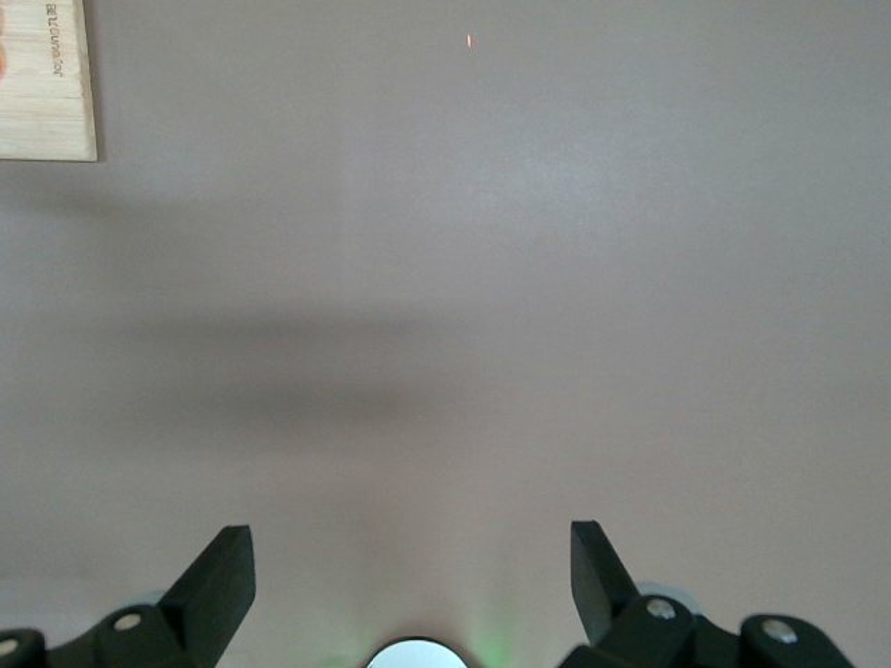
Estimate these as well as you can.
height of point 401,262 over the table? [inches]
0.0 inches
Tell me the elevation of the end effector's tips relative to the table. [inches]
18.7 inches
